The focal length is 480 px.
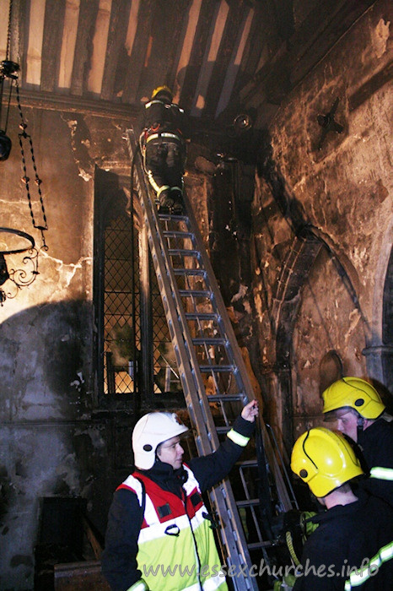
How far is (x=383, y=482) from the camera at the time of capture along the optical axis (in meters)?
2.65

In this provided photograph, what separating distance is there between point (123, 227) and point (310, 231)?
3.16 metres

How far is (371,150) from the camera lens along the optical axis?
5137 millimetres

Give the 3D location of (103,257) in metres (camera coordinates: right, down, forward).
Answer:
(-1.46, -0.59, 7.49)

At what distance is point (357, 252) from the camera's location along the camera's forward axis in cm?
530

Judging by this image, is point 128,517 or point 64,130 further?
point 64,130

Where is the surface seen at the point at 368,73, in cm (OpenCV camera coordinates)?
(188, -243, 521)

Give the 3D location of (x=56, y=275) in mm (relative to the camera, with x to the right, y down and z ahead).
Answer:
(-2048, -289, 6961)

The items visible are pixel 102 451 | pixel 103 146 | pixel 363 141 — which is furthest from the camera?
pixel 103 146

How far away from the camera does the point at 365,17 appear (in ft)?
17.2

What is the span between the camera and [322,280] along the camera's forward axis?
679cm

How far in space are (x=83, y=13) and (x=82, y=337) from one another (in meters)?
4.62

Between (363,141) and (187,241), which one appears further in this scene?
(187,241)

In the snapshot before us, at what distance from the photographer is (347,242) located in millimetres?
5484

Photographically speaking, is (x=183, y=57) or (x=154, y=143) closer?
(x=154, y=143)

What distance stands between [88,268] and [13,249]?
1083 millimetres

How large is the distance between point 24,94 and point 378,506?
7.44 m

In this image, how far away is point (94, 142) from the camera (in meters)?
7.68

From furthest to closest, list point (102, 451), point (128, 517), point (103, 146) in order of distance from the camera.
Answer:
point (103, 146)
point (102, 451)
point (128, 517)

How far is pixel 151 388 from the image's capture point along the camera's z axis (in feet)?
23.3

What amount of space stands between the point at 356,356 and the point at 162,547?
4.23 metres

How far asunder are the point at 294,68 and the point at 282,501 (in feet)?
17.8

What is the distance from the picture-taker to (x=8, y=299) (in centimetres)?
668
